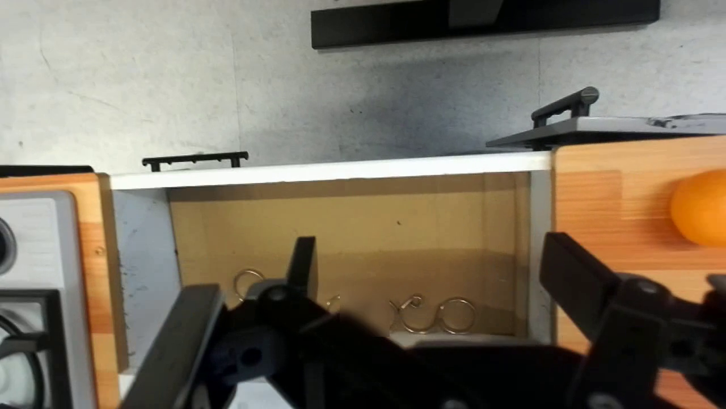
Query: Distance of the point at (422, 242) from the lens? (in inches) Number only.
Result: 14.3
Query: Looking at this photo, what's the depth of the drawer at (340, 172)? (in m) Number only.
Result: 0.295
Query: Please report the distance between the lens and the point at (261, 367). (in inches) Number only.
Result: 4.5
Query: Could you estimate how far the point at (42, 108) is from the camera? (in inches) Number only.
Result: 37.6
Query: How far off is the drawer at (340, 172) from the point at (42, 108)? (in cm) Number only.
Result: 99.3
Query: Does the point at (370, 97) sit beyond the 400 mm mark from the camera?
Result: Yes.
